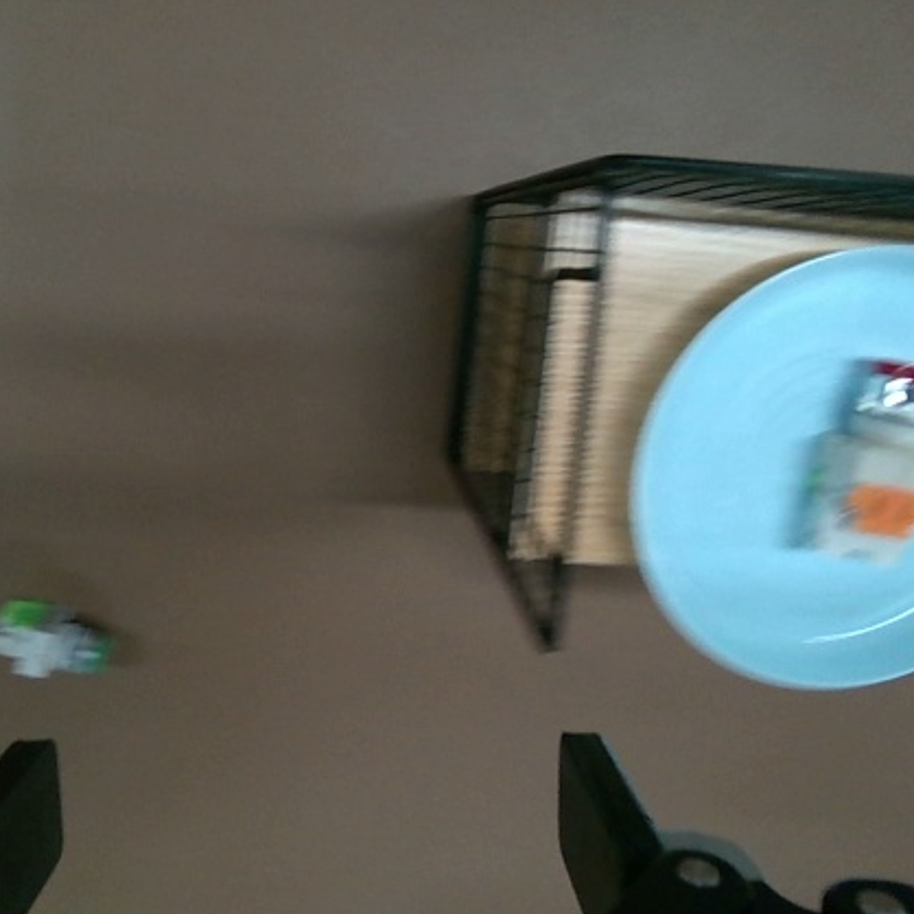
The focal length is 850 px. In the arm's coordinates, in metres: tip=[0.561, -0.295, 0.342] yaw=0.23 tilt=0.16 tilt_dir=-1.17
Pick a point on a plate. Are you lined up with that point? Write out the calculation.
Plate: pixel (786, 613)
Going straight down, the gripper lands at: (333, 395)
Gap right in the picture ≈ 0.199 m
Gap up in the picture ≈ -0.070 m
Picture right, in the arm's axes = (cos(yaw), sin(yaw)) = (cos(0.23), sin(0.23)) = (0.974, 0.228)
Picture up, in the arm's axes = (-sin(yaw), cos(yaw)) = (-0.228, 0.974)
Move = gap right · picture right + gap up · picture up = 0.199 · (0.974, 0.228) + (-0.070) · (-0.228, 0.974) = (0.210, -0.023) m
Goal = tip + move = (0.561, -0.295) + (0.210, -0.023) = (0.771, -0.318) m
Distance to move = √(0.210² + (-0.023)²) = 0.211 m
Lined up (within 0.02 m)? 0.211 ≥ 0.02, so no
